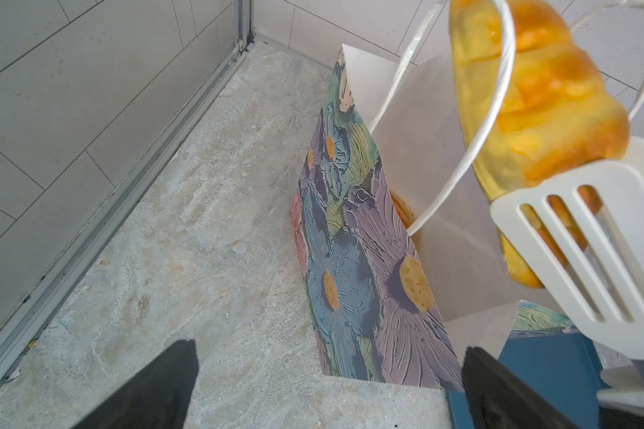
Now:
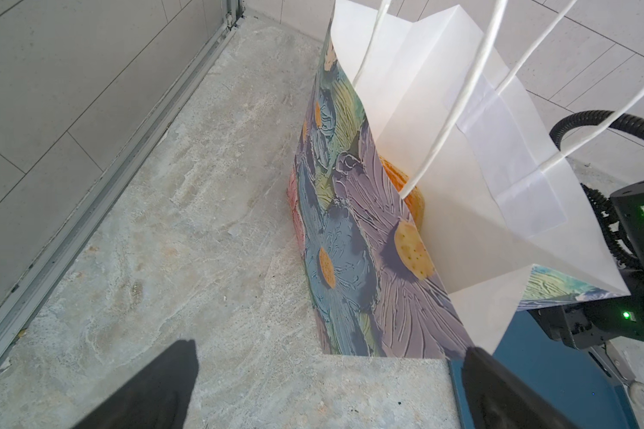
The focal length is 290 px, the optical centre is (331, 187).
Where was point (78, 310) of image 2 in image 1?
[87, 323]
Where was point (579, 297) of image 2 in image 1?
[565, 330]
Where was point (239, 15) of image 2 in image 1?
[250, 40]
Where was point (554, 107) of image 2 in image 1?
hidden
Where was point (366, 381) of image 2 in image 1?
[363, 402]
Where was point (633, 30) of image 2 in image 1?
[625, 65]
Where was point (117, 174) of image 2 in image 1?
[129, 190]
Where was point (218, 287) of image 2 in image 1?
[221, 303]
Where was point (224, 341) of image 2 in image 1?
[225, 358]
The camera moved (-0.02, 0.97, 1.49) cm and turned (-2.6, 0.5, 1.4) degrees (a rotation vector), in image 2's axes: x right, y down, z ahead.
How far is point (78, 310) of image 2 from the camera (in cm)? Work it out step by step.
Same point in image 1: (87, 323)
Lens distortion: small, but non-square pixels can throw off triangulation
Depth: about 30.3 cm
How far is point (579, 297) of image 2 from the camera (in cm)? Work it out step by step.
Same point in image 1: (565, 330)
Lens distortion: small, but non-square pixels can throw off triangulation
Depth: about 16.2 cm
